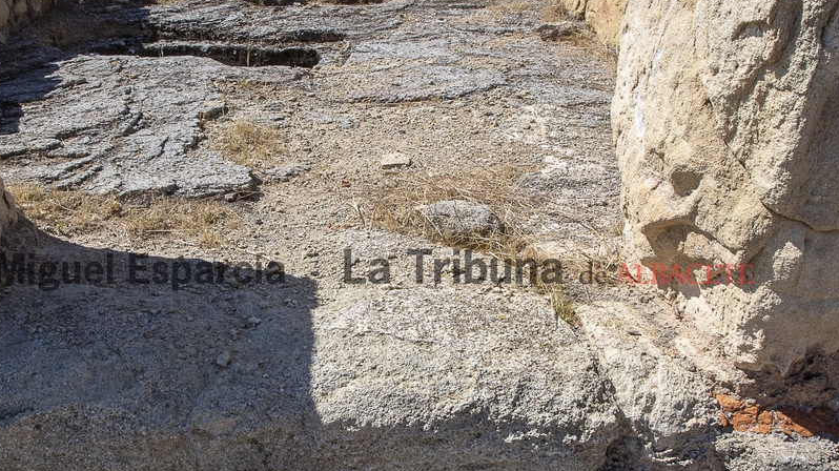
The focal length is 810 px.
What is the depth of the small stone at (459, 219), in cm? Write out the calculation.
Endpoints: (425, 221), (497, 216)
Actual size ≈ 23.1 cm
Size in pixels = √((497 − 425)² + (221 − 216)²) = 72 px
Depth = focal length × actual size / size in pixels = 810 × 23.1 / 72 = 259.9 cm
